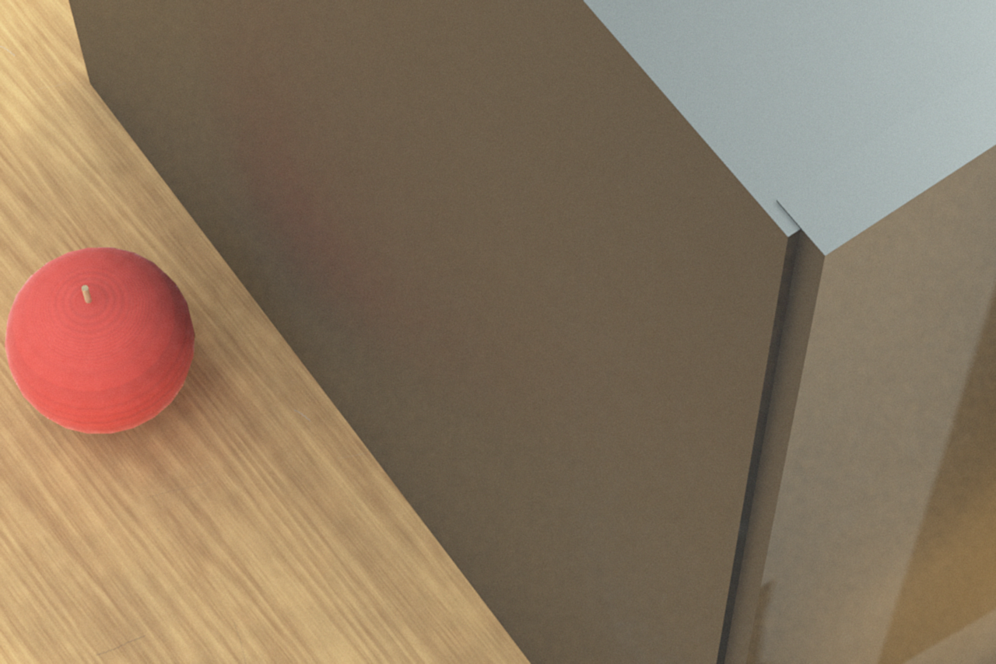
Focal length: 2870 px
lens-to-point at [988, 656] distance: 106.9 cm
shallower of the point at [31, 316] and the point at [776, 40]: The point at [776, 40]
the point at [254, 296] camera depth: 116.6 cm
